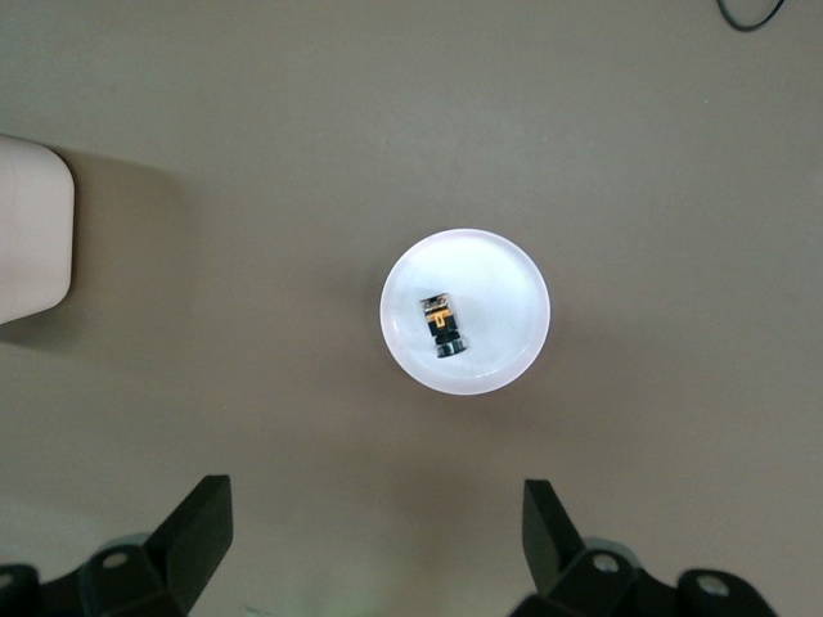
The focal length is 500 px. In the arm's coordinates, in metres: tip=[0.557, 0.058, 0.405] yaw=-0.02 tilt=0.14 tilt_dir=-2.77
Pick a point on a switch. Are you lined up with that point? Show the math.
Switch: pixel (444, 324)
Where the gripper would land: (445, 306)
Gap right in the image ≈ -0.002 m
Gap up in the image ≈ -0.020 m
Image right, in the arm's axes = (cos(yaw), sin(yaw)) = (cos(-0.02), sin(-0.02)) = (1.000, -0.020)
Image up, in the arm's axes = (-sin(yaw), cos(yaw)) = (0.020, 1.000)
Move = gap right × image right + gap up × image up = -0.002 × (1.000, -0.020) + (-0.020) × (0.020, 1.000) = (-0.002, -0.020) m
New position = tip + move = (0.557, 0.058) + (-0.002, -0.020) = (0.555, 0.038) m
Distance to move = √((-0.002)² + (-0.020)²) = 0.02010 m
Lined up (within 0.02 m)? 0.02010 ≥ 0.02, so no
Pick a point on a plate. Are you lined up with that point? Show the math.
Plate: pixel (508, 278)
Where the gripper would land: (445, 306)
Gap right in the image ≈ 0.067 m
Gap up in the image ≈ 0.029 m
Image right, in the arm's axes = (cos(yaw), sin(yaw)) = (cos(-0.02), sin(-0.02)) = (1.000, -0.020)
Image up, in the arm's axes = (-sin(yaw), cos(yaw)) = (0.020, 1.000)
Move = gap right × image right + gap up × image up = 0.067 × (1.000, -0.020) + 0.029 × (0.020, 1.000) = (0.068, 0.028) m
New position = tip + move = (0.557, 0.058) + (0.068, 0.028) = (0.625, 0.086) m
Distance to move = √(0.068² + 0.028²) = 0.074 m
Lined up (within 0.02 m)? 0.074 ≥ 0.02, so no
